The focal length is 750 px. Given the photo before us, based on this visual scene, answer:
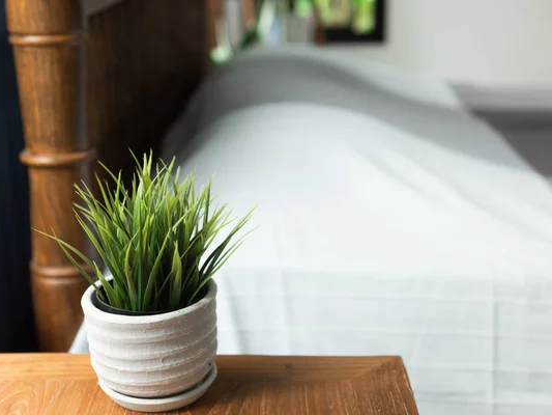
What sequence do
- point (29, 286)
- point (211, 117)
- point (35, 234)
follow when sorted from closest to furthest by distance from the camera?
point (35, 234)
point (29, 286)
point (211, 117)

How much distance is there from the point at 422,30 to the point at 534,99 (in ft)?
6.12

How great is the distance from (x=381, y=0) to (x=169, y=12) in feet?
7.17

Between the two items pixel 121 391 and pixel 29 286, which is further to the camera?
pixel 29 286

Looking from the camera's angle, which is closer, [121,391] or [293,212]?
[121,391]

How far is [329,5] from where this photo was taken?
146 inches

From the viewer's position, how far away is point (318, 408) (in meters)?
0.63

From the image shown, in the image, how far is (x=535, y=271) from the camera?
94 centimetres

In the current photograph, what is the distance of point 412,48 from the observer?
381cm

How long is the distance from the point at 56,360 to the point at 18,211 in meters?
0.45

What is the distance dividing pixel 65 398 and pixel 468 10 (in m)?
3.50

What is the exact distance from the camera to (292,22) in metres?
3.12

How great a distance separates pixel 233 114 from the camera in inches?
52.8

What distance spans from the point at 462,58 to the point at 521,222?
9.70ft

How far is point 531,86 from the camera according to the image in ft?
7.24

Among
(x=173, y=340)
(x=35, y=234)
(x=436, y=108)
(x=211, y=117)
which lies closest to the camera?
(x=173, y=340)

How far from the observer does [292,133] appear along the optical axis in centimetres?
119

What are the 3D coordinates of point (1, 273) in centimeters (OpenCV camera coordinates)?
(-39, 9, 106)

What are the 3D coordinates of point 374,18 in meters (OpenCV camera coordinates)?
(0.50, -0.95, 3.76)

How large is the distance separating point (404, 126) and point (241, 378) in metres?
0.89

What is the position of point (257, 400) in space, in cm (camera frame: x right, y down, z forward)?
(-2, 17, 64)

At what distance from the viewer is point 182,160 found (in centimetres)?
126
